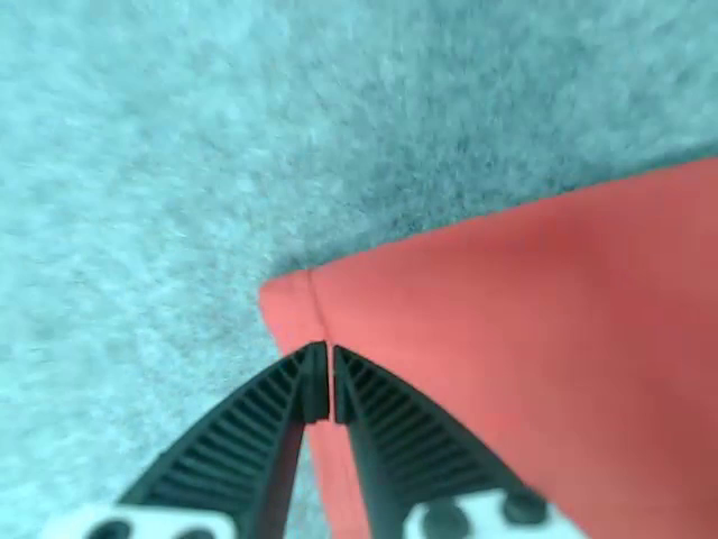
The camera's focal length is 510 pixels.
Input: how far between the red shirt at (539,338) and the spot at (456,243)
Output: 40 mm
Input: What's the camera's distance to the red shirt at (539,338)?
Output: 162 mm
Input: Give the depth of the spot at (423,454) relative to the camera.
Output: 91 mm
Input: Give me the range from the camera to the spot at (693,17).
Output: 159 mm
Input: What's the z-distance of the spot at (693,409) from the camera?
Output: 155 mm
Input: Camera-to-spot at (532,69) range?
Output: 169 mm
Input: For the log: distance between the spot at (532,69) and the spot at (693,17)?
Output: 51 mm
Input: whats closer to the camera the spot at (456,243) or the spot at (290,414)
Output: The spot at (290,414)
